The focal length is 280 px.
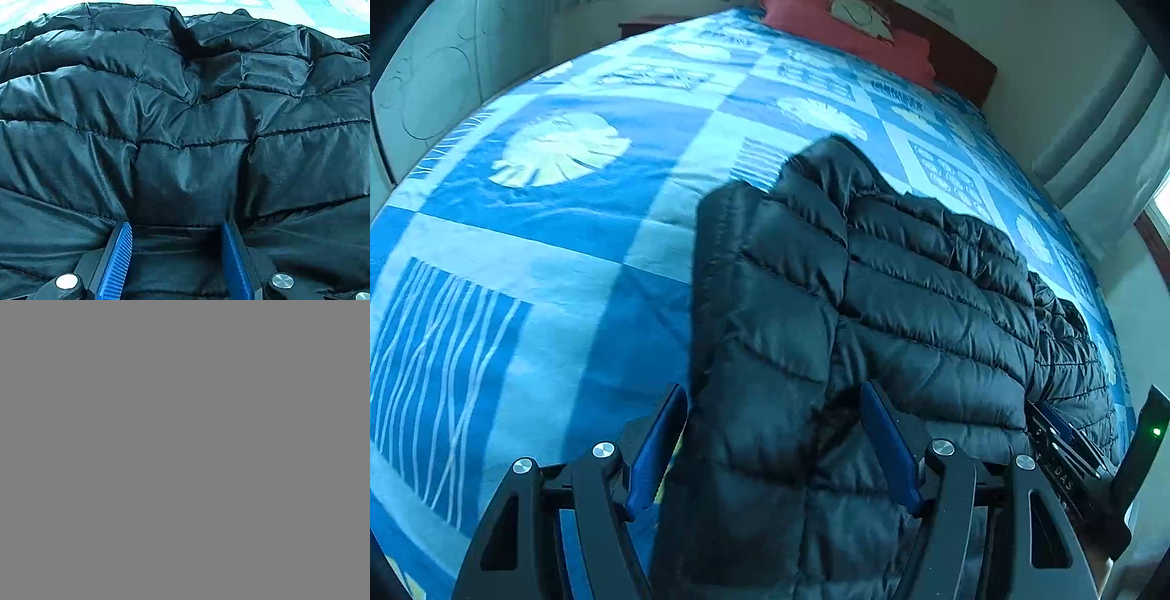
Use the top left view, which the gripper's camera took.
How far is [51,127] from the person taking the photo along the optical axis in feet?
0.385

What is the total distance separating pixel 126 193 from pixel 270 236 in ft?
0.206

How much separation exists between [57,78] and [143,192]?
7.0 centimetres

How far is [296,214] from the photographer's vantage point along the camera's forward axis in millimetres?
110

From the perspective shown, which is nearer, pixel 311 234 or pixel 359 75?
pixel 311 234

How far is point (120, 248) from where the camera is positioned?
9.5 centimetres

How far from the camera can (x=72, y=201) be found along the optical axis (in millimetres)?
112

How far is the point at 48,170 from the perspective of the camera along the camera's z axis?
0.366 ft

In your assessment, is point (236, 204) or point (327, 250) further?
point (236, 204)

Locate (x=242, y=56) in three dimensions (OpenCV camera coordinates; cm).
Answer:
(3.3, -5.4, 15.4)

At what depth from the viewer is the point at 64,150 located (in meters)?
0.114

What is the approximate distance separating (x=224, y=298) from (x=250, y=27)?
0.157 metres

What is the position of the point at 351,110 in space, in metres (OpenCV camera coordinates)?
(0.083, -0.020, 0.122)

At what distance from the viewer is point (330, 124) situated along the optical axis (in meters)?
0.119

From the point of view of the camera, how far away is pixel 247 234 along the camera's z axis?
0.372 ft

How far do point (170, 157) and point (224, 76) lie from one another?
58 millimetres

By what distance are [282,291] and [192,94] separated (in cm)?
10.4

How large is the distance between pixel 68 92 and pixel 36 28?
7.9 centimetres

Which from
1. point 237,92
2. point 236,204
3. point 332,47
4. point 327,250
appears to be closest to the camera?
point 327,250

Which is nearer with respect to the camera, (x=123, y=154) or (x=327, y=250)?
(x=327, y=250)

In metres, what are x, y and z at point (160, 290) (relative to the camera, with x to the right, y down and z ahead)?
(-0.009, 0.055, 0.100)

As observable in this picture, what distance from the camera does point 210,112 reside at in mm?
133

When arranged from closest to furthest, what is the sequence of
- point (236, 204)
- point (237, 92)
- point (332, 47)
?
point (236, 204) < point (237, 92) < point (332, 47)
